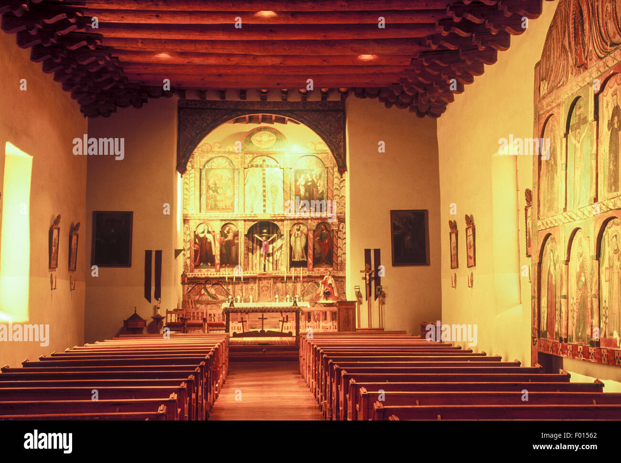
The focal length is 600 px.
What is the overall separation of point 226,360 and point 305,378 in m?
1.46

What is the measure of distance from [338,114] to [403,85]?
2694 mm

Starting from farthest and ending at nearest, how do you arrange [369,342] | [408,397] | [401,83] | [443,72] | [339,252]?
1. [339,252]
2. [401,83]
3. [443,72]
4. [369,342]
5. [408,397]

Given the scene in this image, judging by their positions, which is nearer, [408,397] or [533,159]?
[408,397]

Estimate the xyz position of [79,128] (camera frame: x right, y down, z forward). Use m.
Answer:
(-4.92, -2.20, 12.82)

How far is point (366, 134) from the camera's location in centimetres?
1441

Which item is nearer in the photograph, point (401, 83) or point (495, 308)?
point (495, 308)

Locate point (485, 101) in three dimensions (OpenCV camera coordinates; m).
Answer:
(2.82, -2.10, 9.71)

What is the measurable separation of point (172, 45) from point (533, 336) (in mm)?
7320

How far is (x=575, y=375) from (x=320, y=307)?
8.85 meters

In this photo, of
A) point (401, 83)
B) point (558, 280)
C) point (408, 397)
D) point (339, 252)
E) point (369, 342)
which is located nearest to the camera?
point (408, 397)

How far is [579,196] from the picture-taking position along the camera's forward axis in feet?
20.9

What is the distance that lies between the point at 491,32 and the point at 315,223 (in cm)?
980

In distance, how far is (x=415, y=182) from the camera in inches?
561

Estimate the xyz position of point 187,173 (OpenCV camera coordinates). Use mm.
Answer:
(-3618, -1708, 17656)

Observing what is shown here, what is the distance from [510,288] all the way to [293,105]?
7.51 m

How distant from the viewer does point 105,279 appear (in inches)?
539

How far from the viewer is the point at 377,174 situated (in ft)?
47.0

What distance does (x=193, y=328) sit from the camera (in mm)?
13656

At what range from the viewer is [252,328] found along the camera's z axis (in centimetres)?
1702

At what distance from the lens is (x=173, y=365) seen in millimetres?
6125

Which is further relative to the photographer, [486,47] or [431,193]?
[431,193]

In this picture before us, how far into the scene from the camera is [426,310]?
13.9 m
